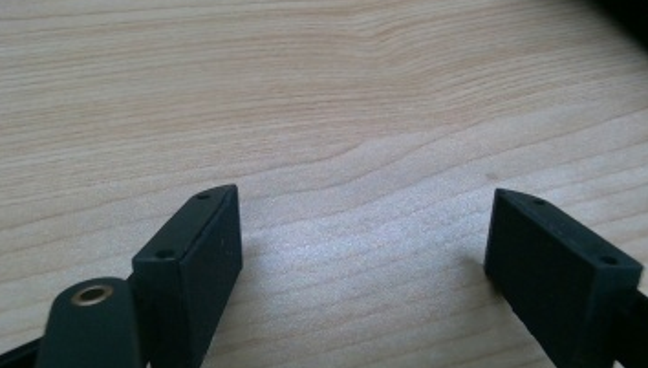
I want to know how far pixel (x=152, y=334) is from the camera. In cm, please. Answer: Approx. 6.6cm
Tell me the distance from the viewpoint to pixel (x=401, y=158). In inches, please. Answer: Approx. 5.0in
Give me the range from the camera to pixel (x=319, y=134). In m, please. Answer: Approx. 0.130m
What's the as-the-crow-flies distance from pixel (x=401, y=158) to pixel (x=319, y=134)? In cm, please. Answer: Approx. 2.8cm
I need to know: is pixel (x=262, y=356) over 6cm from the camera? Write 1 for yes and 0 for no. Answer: 1
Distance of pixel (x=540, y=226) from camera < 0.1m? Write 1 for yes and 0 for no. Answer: 1
